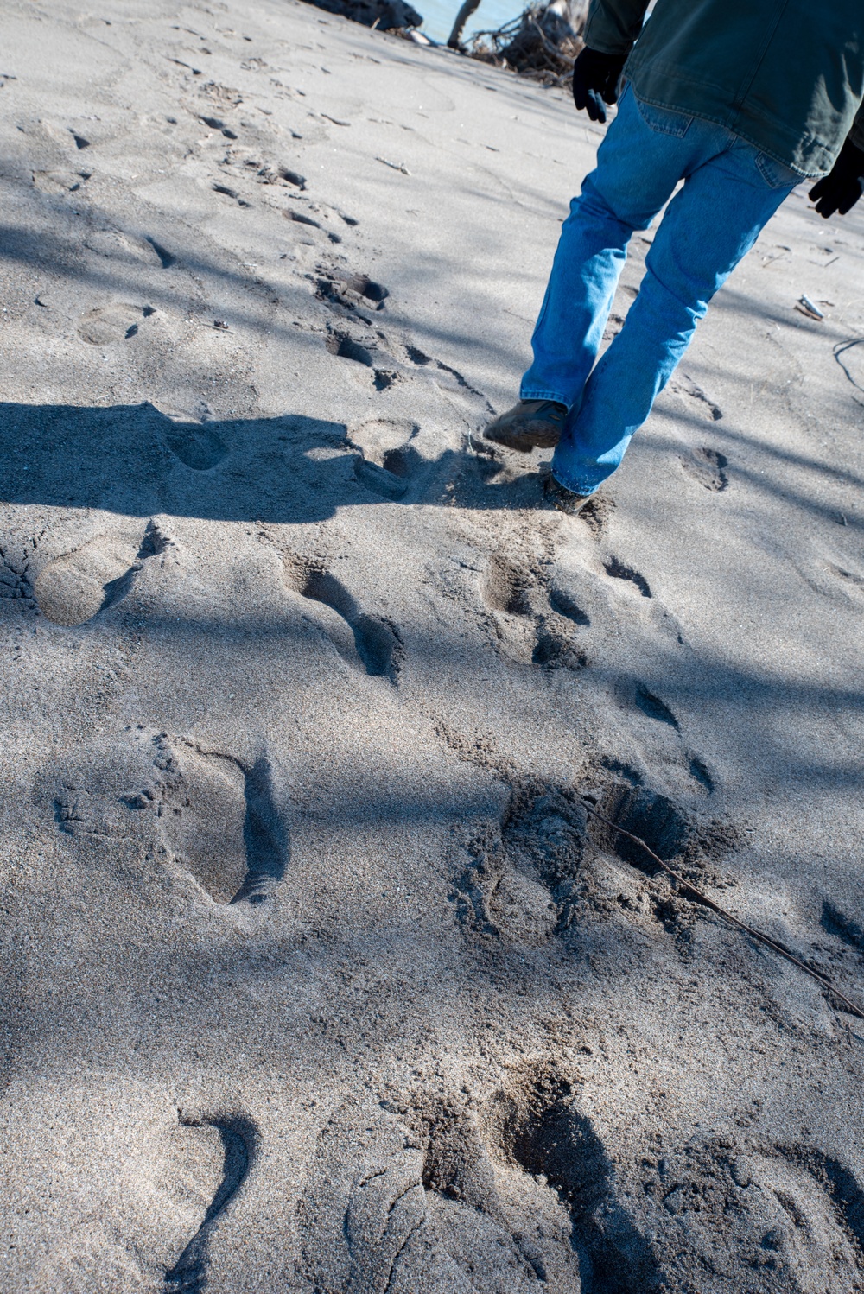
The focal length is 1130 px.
nearer of the surface at [32, 987] and the blue jeans - The surface at [32, 987].
front-most of the surface at [222, 666], the hiking boot @ [530, 426] - The surface at [222, 666].
range the hiking boot @ [530, 426] to the blue jeans @ [668, 280] - 0.4 m.
range to the surface at [619, 897] - 1.9 m.
depth to the surface at [218, 674] - 2.0 m.
